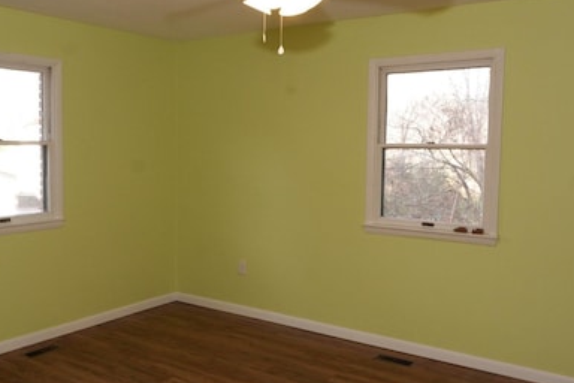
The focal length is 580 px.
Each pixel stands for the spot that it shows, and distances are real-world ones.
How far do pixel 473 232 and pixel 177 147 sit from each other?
2.72 metres

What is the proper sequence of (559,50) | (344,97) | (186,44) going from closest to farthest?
(559,50)
(344,97)
(186,44)

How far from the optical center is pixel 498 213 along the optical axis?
3.80 meters

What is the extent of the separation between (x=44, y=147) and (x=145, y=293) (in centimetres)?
160

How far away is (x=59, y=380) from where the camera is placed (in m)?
3.49

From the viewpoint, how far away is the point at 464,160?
397 cm

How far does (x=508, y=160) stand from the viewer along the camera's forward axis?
375 cm

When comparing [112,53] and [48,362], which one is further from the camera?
[112,53]

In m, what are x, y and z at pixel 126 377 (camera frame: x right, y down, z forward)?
(-1.01, 1.17, 3.57)

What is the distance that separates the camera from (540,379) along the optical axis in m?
3.69

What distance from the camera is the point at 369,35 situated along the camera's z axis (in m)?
4.20

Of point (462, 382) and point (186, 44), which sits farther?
point (186, 44)

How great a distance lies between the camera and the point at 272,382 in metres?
3.58

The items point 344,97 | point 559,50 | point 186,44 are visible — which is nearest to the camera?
point 559,50

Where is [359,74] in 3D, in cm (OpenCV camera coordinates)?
(53, -86, 427)

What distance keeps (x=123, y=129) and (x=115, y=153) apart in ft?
0.70

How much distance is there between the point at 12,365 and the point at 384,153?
296 cm

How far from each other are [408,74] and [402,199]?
2.95 feet

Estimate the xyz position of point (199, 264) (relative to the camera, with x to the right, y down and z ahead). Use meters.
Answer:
(-0.80, 0.66, 5.20)

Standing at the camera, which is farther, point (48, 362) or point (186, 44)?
point (186, 44)

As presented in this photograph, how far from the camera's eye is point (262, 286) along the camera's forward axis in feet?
15.9

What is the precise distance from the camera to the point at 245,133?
4878mm

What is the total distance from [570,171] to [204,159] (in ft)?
9.49
